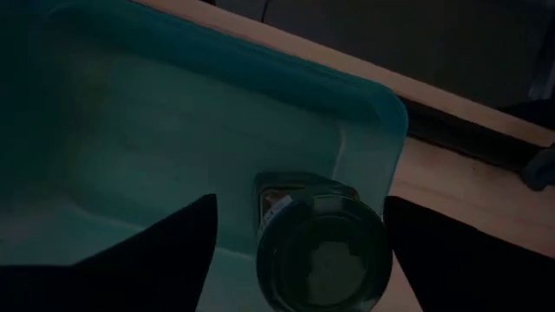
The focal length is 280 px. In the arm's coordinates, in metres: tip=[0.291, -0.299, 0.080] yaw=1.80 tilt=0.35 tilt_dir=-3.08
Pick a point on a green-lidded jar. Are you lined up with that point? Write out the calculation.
Green-lidded jar: pixel (323, 252)
Spot straight below the gripper: (307, 205)
Offset right in the image ≈ 0.002 m
Offset up in the image ≈ -0.012 m
Image right, in the arm's axes = (cos(yaw), sin(yaw)) = (cos(1.80), sin(1.80)) = (-0.227, 0.974)
Image up, in the arm's axes = (-sin(yaw), cos(yaw)) = (-0.974, -0.227)
Move = offset right · image right + offset up · image up = 0.002 · (-0.227, 0.974) + (-0.012) · (-0.974, -0.227) = (0.011, 0.005) m
Goal = tip + move = (0.291, -0.299) + (0.011, 0.005) = (0.302, -0.294) m
Length of the move = √(0.011² + 0.005²) = 0.012 m
Lined up (within 0.02 m)? 0.012 < 0.02, so yes
